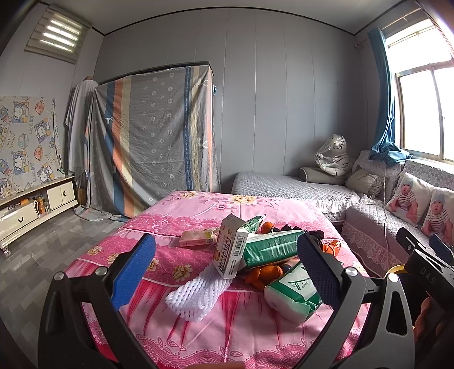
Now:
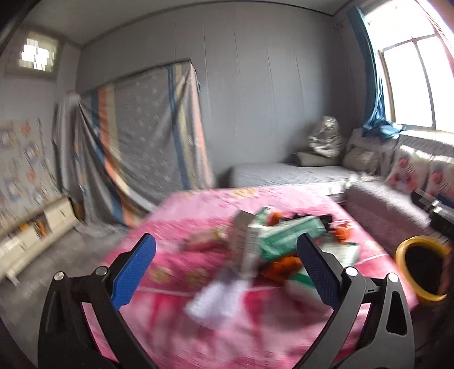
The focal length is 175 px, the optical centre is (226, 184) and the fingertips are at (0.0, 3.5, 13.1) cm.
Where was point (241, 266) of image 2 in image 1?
[224, 267]
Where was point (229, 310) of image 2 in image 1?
[207, 306]
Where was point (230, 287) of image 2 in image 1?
[211, 285]
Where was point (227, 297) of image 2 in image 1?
[208, 293]
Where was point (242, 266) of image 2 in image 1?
[225, 268]
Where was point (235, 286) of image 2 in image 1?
[216, 285]
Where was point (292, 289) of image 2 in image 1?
[270, 296]
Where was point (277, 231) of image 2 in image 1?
[265, 240]
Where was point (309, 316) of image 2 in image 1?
[281, 325]
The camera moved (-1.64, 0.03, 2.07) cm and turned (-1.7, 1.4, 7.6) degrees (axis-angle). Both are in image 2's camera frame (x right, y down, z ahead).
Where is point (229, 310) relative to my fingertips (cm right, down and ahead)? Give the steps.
Same point in image 1: (207, 306)
Lens distortion: too large to triangulate
Depth by eye ≈ 20.4 cm
Right of the camera ≈ 0.4 cm
Down from the camera ≈ 18.3 cm
Offset = (right, down, depth) − fingertips = (0.4, 18.3, 20.4) − (0.0, 3.5, 13.1) = (0.4, 14.8, 7.3) cm
Would the fingertips close on that exact spot? no
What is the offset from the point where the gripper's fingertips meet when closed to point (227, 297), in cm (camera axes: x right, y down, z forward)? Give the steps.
Same point in image 1: (208, 293)
Lens distortion: too large to triangulate
Depth by eye ≈ 23.5 cm
Right of the camera ≈ 0.2 cm
Down from the camera ≈ 17.9 cm
Offset = (right, down, depth) − fingertips = (0.2, 17.9, 23.5) − (0.0, 3.5, 13.1) = (0.2, 14.4, 10.4) cm
Would the fingertips close on that exact spot? no
